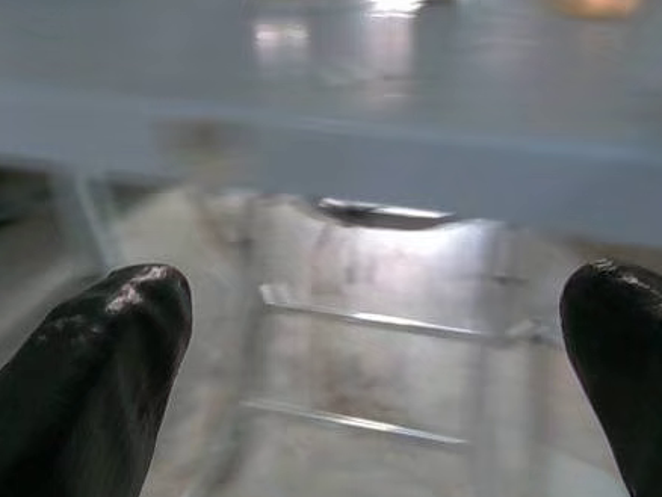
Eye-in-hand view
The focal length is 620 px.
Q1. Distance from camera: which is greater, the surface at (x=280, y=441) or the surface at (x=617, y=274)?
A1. The surface at (x=280, y=441).

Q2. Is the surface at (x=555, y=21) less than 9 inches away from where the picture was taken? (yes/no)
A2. No.

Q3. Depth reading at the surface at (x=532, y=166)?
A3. Roughly 11.0 inches.

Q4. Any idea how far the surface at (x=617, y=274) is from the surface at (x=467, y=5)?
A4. Roughly 15.9 inches.

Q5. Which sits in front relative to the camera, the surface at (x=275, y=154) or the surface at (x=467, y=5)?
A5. The surface at (x=275, y=154).

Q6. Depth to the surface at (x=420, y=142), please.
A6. Roughly 11.3 inches.

